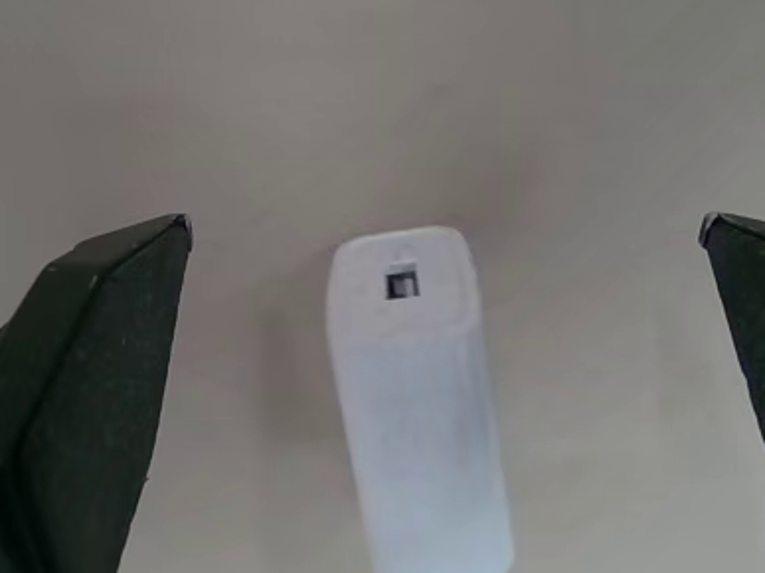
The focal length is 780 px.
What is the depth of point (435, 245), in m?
0.120
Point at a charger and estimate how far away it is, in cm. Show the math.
Position in the image: (418, 404)
Opposite edges: (344, 424), (493, 403)
Apparent span = √((493 − 344)² + (424 − 403)²) = 150 px
True span ≈ 2.2 cm
Distance = focal length × true span / apparent span = 780 × 2.2 / 150 = 11.4 cm
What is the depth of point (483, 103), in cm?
12.7
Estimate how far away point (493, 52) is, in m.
0.125
